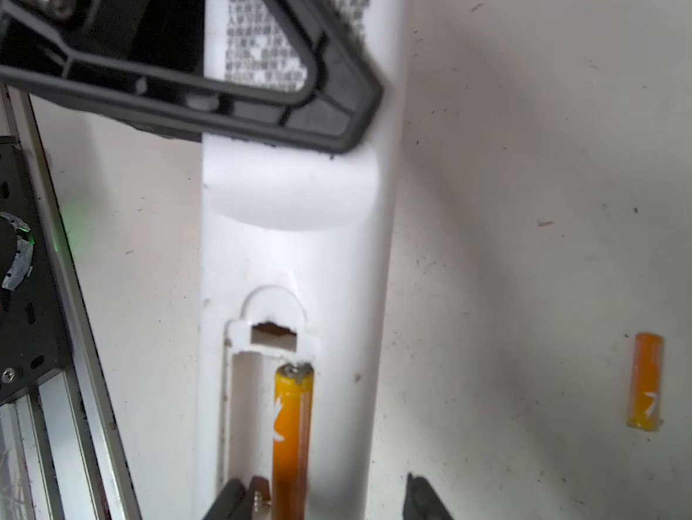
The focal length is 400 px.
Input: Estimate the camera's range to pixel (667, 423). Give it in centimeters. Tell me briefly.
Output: Pixel (667, 423) appears at a camera distance of 19.6 cm.
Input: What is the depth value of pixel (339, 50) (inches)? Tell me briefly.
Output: In this image, the depth of pixel (339, 50) is roughly 3.1 in.
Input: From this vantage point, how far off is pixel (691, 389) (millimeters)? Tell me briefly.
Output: In camera coordinates, pixel (691, 389) has a depth of 199 mm.
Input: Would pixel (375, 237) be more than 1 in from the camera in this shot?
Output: yes
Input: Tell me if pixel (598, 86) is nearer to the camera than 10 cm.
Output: no
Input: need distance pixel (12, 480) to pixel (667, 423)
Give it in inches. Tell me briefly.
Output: The real-world distance between pixel (12, 480) and pixel (667, 423) is approximately 14.8 in.
